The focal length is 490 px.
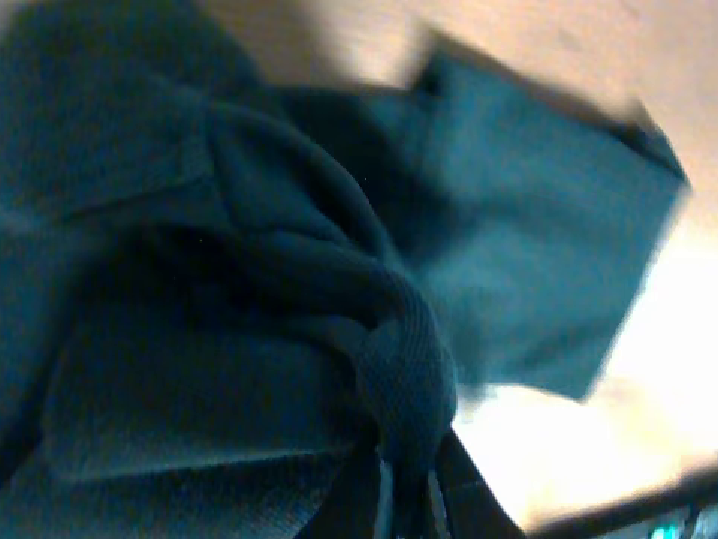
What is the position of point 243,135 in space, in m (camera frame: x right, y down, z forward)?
(-0.045, -0.053, 0.197)

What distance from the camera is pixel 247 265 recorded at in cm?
20.2

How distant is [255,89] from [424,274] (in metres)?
0.114

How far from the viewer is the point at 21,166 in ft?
0.629

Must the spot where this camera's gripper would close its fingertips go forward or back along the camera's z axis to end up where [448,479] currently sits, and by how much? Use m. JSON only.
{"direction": "back", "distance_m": 0.029}

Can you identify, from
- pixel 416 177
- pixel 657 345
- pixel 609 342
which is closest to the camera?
pixel 416 177

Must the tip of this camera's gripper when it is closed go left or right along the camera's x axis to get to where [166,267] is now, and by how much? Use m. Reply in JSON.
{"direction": "left", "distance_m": 0.089}

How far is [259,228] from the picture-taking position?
197 mm

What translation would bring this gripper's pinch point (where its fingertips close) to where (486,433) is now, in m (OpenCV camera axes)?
(0.075, 0.074, 0.217)

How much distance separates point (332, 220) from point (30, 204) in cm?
11.4

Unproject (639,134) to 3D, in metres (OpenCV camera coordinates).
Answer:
(0.160, -0.077, 0.261)

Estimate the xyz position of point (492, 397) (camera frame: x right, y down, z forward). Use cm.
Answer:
(8.6, 8.2, 30.3)

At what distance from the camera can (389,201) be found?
0.234 m

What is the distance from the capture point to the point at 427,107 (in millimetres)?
224

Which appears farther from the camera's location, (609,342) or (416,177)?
(609,342)

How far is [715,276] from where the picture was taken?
323 millimetres

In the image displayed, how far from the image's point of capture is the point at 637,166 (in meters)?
0.247

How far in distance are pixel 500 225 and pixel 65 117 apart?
0.192m

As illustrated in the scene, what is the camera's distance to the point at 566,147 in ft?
0.780

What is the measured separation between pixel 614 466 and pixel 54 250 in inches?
15.52

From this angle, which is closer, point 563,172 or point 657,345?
point 563,172

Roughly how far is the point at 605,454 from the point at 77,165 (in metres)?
0.382

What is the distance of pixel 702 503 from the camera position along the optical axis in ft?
1.282

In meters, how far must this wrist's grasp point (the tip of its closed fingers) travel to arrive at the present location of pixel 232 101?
0.156

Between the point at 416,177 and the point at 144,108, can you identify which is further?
the point at 416,177

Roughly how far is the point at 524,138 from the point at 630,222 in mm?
85

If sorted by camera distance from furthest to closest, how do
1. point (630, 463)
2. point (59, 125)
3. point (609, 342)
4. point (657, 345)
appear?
point (630, 463) > point (657, 345) > point (609, 342) > point (59, 125)
